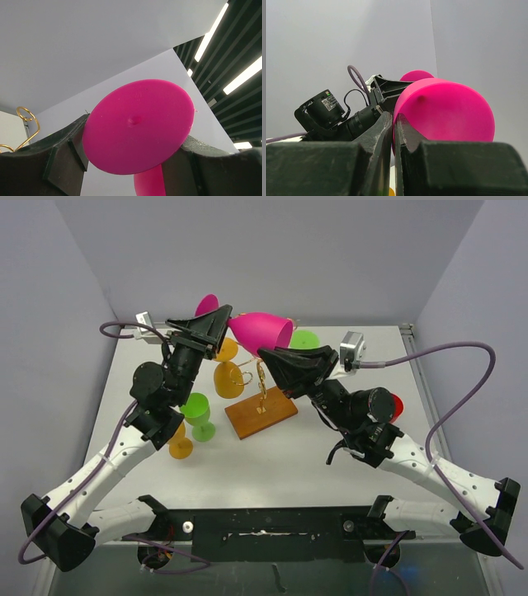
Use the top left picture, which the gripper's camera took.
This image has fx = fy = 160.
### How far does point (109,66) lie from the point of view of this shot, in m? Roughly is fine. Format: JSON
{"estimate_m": 0.84}

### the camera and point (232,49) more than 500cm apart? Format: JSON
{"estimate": false}

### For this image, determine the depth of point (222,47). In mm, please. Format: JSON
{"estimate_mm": 2298}

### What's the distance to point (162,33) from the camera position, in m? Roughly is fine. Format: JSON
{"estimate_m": 0.79}

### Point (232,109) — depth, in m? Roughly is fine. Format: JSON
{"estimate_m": 2.75}

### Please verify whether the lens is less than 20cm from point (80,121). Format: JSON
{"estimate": true}

